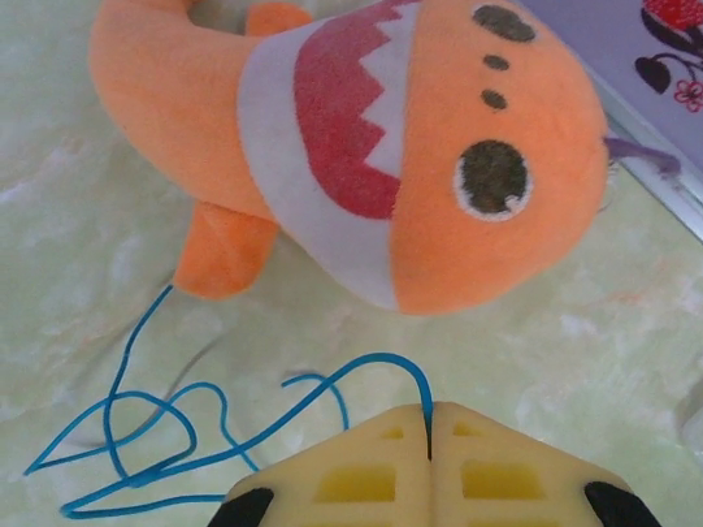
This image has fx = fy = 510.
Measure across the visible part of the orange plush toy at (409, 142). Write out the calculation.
Actual size ≈ 17.5 cm
Endpoints: (113, 120), (607, 157)
Size in pixels = √((607 − 113)² + (157 − 120)²) = 495 px
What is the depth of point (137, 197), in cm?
21.5
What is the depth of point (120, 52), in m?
0.178
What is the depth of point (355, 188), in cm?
14.5
